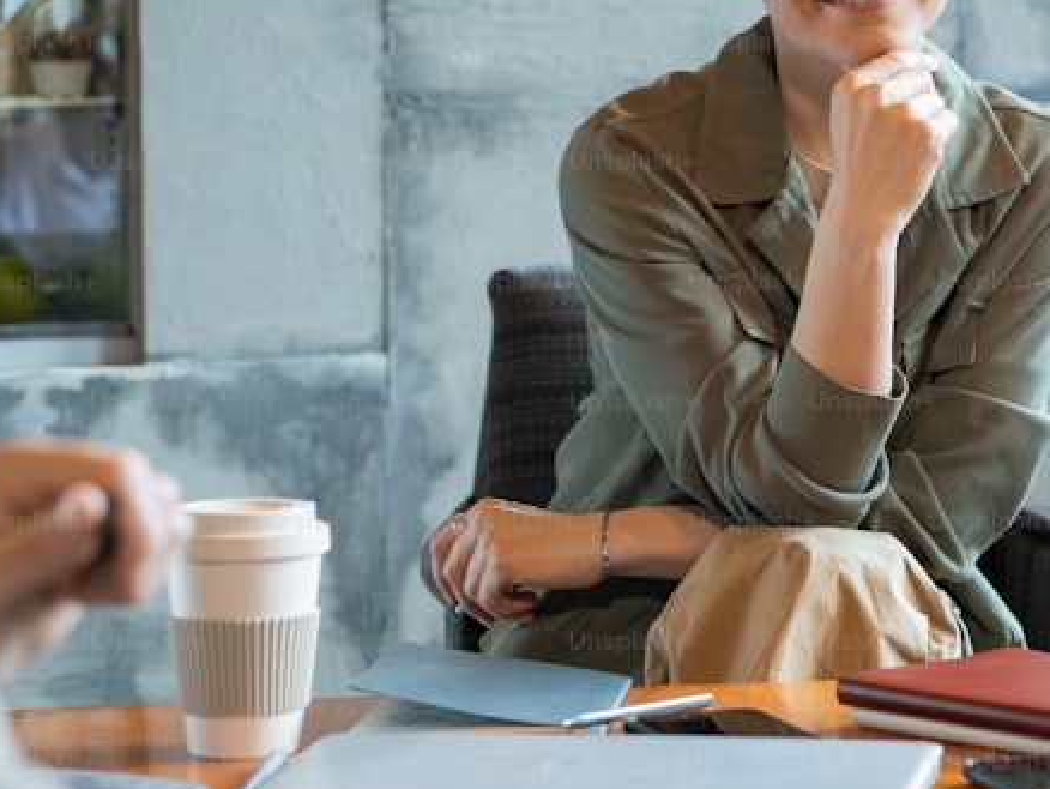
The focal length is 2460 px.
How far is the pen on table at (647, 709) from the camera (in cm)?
151.3
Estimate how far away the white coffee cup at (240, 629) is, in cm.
144.9
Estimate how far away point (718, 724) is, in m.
1.484
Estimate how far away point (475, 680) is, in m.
1.542
